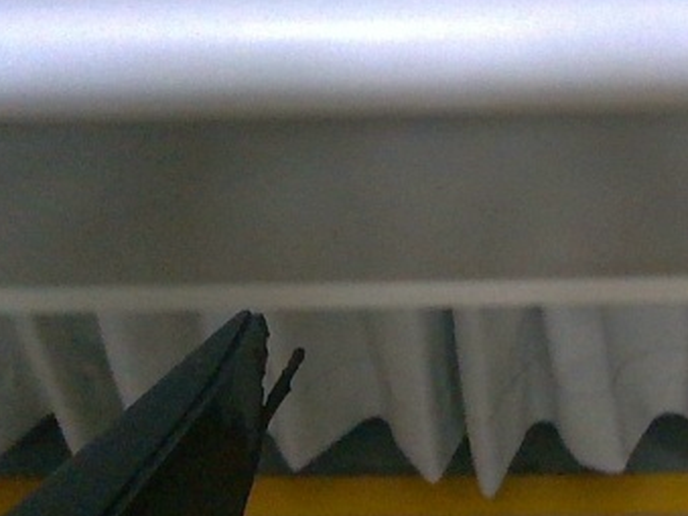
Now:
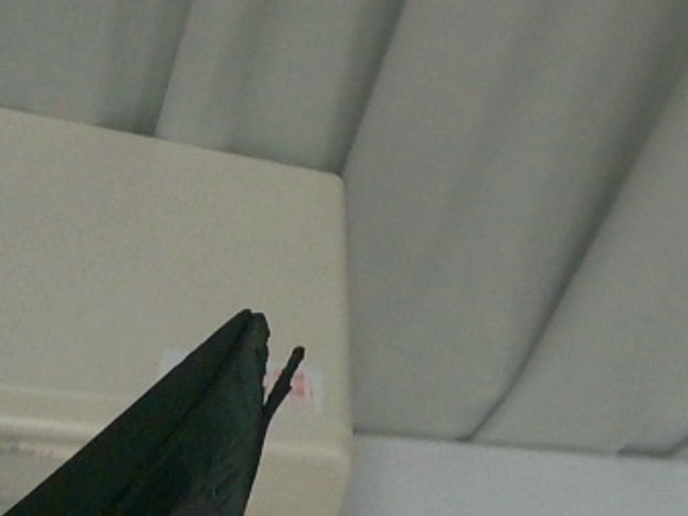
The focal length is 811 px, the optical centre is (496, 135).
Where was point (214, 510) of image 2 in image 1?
on the gripper
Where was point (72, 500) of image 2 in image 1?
on the gripper
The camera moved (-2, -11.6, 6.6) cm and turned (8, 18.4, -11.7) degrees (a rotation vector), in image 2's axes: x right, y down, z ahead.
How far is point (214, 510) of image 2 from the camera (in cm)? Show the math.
Same point in image 1: it moves with the camera, so can't triangulate
Estimated depth ~ 8.4 cm
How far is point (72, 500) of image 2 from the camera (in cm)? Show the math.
Same point in image 1: it moves with the camera, so can't triangulate
Estimated depth ~ 6.8 cm
